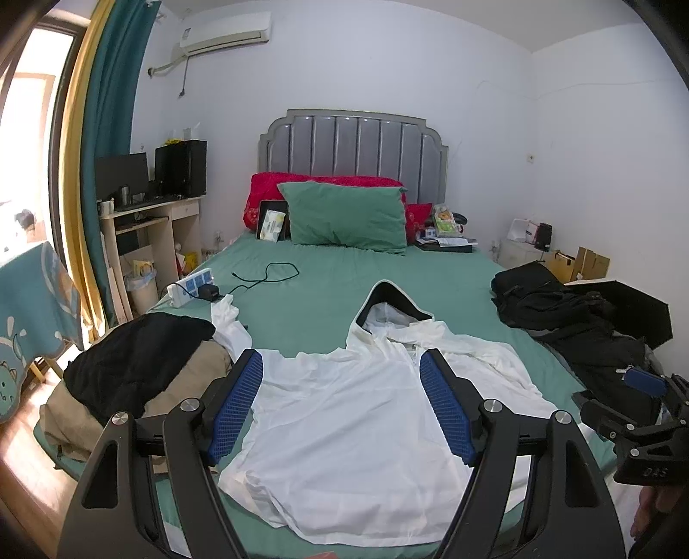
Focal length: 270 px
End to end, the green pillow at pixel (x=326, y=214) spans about 63.5 centimeters.
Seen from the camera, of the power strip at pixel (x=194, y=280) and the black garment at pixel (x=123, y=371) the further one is the power strip.
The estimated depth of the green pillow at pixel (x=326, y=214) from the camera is 138.2 centimeters.
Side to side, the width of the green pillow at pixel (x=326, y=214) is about 32.2 centimeters.
